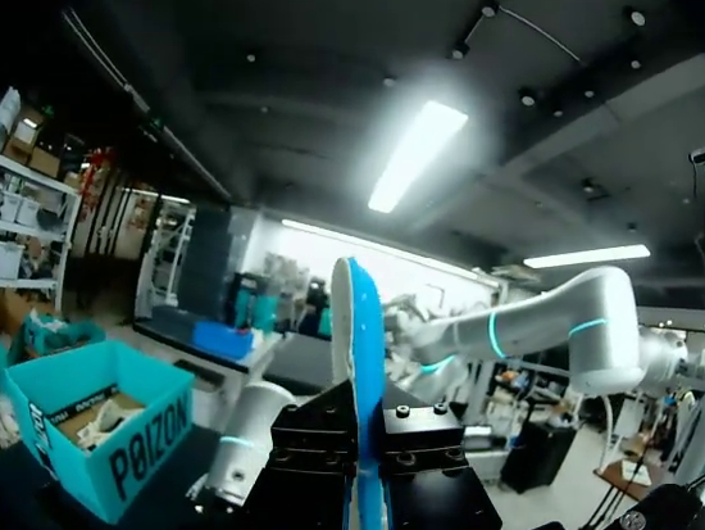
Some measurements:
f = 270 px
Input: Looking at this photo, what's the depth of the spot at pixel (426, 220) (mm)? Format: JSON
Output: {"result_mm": 3854}
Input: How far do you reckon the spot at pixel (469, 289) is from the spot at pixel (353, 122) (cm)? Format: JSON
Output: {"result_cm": 370.2}
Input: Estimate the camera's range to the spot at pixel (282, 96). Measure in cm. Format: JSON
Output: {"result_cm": 241.9}
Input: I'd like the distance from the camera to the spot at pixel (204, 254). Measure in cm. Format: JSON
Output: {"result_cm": 163.9}
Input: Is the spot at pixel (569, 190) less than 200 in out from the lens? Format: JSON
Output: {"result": true}
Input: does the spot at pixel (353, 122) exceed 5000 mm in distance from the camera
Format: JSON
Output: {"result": false}
